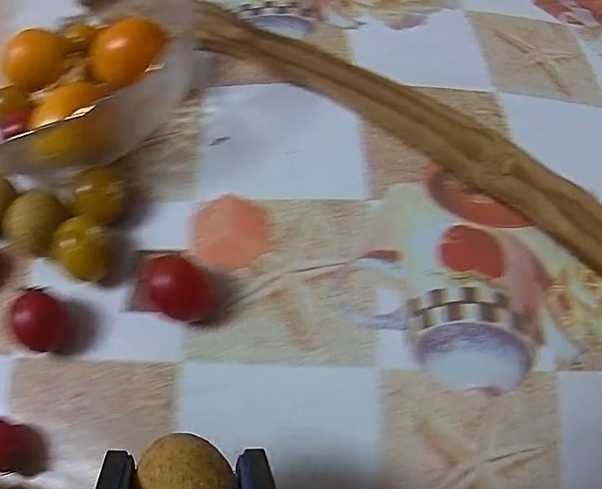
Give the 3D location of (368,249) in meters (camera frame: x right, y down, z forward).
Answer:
(0.024, 0.001, 0.186)

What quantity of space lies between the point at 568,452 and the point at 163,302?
0.485 ft

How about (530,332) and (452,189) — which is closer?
(530,332)

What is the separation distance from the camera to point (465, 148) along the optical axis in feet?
0.64

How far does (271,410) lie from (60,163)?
117 millimetres

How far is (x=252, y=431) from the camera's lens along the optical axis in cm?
15.6

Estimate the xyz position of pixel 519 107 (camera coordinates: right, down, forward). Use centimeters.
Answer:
(10.3, -6.6, 22.0)

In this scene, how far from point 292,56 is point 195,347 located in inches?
5.34

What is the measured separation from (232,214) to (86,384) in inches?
3.24

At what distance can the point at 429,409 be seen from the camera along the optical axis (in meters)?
0.16

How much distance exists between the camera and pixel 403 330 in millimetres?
171

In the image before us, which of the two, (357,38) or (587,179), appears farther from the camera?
(357,38)

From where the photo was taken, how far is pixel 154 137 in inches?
8.41

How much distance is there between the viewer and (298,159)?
205 mm

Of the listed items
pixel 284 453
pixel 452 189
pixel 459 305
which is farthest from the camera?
pixel 452 189

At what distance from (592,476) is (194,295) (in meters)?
0.15

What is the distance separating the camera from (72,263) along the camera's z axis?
6.59 inches

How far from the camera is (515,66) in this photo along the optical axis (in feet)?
0.76

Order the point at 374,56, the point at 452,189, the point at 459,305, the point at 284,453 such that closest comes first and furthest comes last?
the point at 284,453 < the point at 459,305 < the point at 452,189 < the point at 374,56

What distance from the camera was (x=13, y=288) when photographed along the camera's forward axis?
181mm

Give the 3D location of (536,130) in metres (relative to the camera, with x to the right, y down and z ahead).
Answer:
(0.108, -0.055, 0.215)

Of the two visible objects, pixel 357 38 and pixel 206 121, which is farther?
pixel 357 38

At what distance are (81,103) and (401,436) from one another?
6.51 inches
